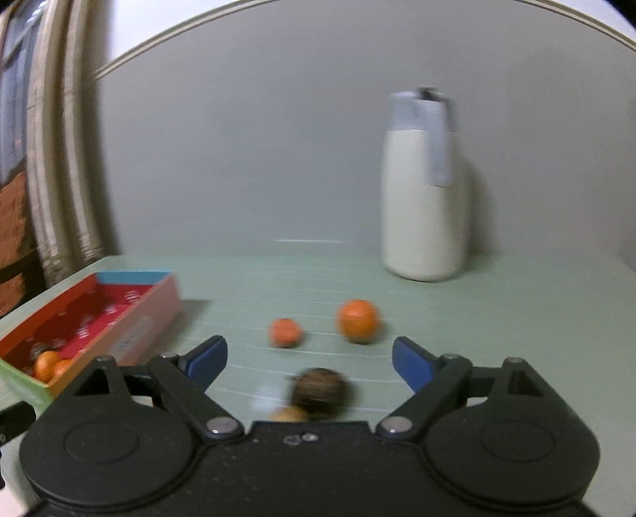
**In the actual world, the orange seen at (357, 320) is how far from the small red-orange fruit seen at (285, 332)? Roughly is fine.**
7cm.

**The orange seen at (357, 320) width? Roughly is fine.**
5cm.

**Tell which is farther away: the white jug seen at (423, 191) or the table seen at (517, 318).**
The white jug.

**How far is the small red-orange fruit seen at (285, 332) from where the picture was taken? Roughly is fine.**
29cm.

**Please report the distance between the lens and the orange seen at (357, 320). Roughly is fine.**
27cm.

**From the camera, how far is the brown round fruit seen at (320, 392)? Roughly is fine.**
20cm.

**Quick check: width of the small red-orange fruit seen at (285, 332)? Roughly is fine.**
4cm.

